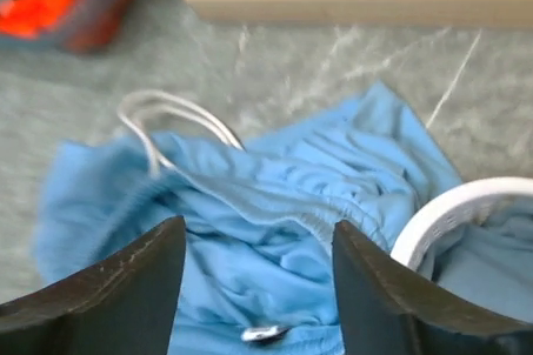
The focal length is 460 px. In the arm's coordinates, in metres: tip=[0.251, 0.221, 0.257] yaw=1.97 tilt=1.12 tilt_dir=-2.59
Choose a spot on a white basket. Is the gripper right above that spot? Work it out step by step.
White basket: pixel (471, 201)
Going straight down, the gripper lands at: (360, 259)
Error right in the picture ≈ 0.080 m
Error up in the picture ≈ 0.030 m
Picture right, in the arm's axes = (cos(yaw), sin(yaw)) = (cos(1.97), sin(1.97)) = (-0.389, 0.921)
Picture up, in the arm's axes = (-sin(yaw), cos(yaw)) = (-0.921, -0.389)
Move = error right × picture right + error up × picture up = 0.080 × (-0.389, 0.921) + 0.030 × (-0.921, -0.389) = (-0.059, 0.062) m
Goal = tip + move = (0.251, 0.221) + (-0.059, 0.062) = (0.192, 0.283) m
Distance to move = √((-0.059)² + 0.062²) = 0.086 m
Lined up (within 0.02 m)? 0.086 ≥ 0.02, so no
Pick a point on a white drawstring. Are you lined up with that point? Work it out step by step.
White drawstring: pixel (150, 104)
Going straight down, the gripper lands at: (360, 259)
Error right in the picture ≈ -0.201 m
Error up in the picture ≈ 0.156 m
Picture right, in the arm's axes = (cos(yaw), sin(yaw)) = (cos(1.97), sin(1.97)) = (-0.389, 0.921)
Picture up, in the arm's axes = (-sin(yaw), cos(yaw)) = (-0.921, -0.389)
Move = error right × picture right + error up × picture up = -0.201 × (-0.389, 0.921) + 0.156 × (-0.921, -0.389) = (-0.065, -0.246) m
Goal = tip + move = (0.251, 0.221) + (-0.065, -0.246) = (0.186, -0.025) m
Distance to move = √((-0.065)² + (-0.246)²) = 0.254 m
Lined up (within 0.02 m)? 0.254 ≥ 0.02, so no
